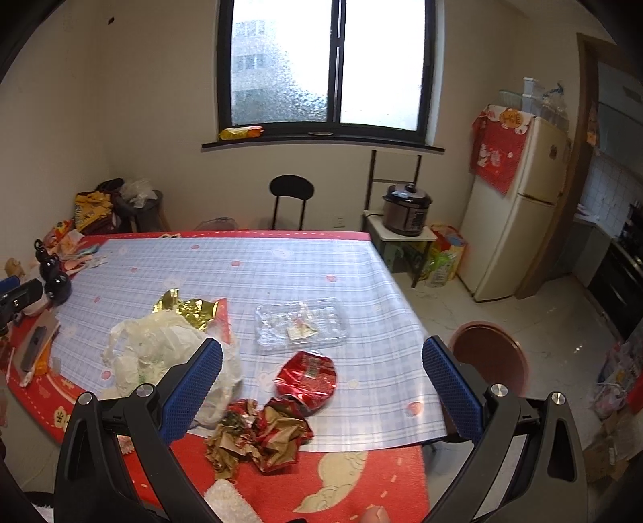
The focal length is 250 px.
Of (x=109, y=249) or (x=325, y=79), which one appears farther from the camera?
(x=325, y=79)

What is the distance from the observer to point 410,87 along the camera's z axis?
1278 mm

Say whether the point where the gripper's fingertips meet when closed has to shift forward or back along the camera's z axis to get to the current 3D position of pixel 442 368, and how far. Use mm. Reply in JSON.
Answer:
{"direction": "back", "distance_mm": 41}

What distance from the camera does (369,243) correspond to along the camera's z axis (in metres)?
0.746

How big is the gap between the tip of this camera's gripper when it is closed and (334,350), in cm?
34.6

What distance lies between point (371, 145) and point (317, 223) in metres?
0.641

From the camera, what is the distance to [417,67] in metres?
1.182

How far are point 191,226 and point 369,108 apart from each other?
142.7 cm

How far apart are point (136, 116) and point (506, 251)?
2478 mm

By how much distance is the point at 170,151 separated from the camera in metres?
1.185

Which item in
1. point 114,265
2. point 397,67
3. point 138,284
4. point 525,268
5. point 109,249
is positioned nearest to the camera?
point 138,284

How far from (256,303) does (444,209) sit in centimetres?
169.8

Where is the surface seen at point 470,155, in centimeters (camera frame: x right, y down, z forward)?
(110.5, -82.7, 143.8)

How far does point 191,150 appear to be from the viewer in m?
1.219

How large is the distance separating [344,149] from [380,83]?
21.86 inches

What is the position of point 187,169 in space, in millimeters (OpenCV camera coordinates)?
(-813, -603, 1274)

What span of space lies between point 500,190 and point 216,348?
65.88 inches

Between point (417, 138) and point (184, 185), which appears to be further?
point (417, 138)

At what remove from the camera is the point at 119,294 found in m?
0.525

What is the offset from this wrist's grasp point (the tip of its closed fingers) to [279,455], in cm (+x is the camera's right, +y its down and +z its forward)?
(-5.6, 21.4, 12.8)

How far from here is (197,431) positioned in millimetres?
301

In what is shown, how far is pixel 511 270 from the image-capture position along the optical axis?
1.380 m

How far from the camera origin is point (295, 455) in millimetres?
254

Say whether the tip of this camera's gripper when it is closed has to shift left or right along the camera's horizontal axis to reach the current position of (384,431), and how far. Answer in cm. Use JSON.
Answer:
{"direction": "right", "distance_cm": 10.1}

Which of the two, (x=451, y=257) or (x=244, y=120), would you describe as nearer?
(x=244, y=120)

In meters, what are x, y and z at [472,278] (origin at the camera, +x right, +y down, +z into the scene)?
(1.112, 0.080, 1.564)

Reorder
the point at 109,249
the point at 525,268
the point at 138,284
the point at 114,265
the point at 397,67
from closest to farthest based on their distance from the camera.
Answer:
the point at 138,284 < the point at 114,265 < the point at 109,249 < the point at 397,67 < the point at 525,268
